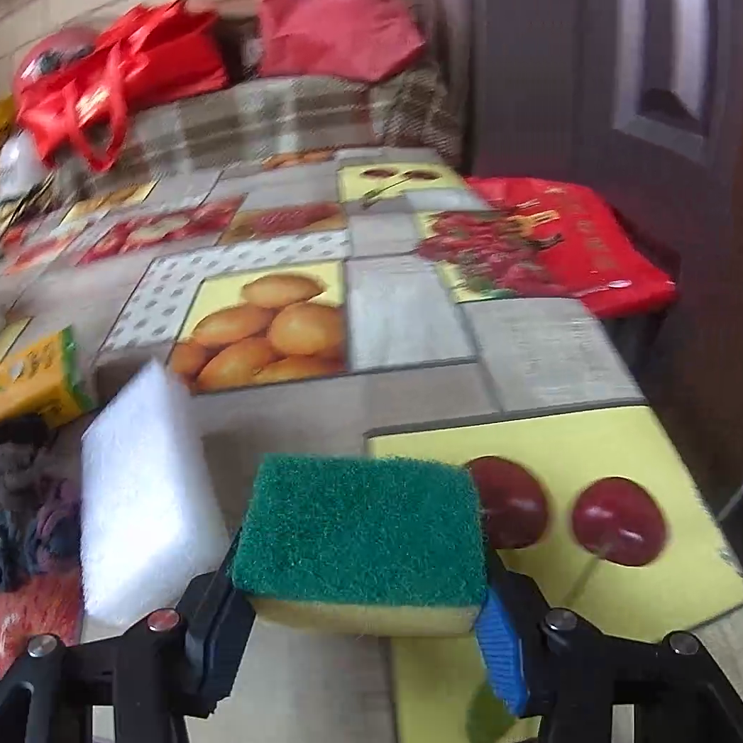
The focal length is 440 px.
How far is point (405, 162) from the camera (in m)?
0.456
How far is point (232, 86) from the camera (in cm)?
55.2
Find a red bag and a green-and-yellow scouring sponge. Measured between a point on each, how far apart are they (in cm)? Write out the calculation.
Red bag: pixel (573, 240), depth ~ 50.0 cm
Green-and-yellow scouring sponge: pixel (360, 546), depth ~ 9.8 cm
Difference across the image ~ 39.1 cm
Depth difference = 50.0 - 9.8 = 40.2 cm
Distance = sqrt(difference across the image**2 + depth difference**2) = sqrt(39.1**2 + 40.2**2) = 56.1 cm
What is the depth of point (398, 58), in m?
0.459
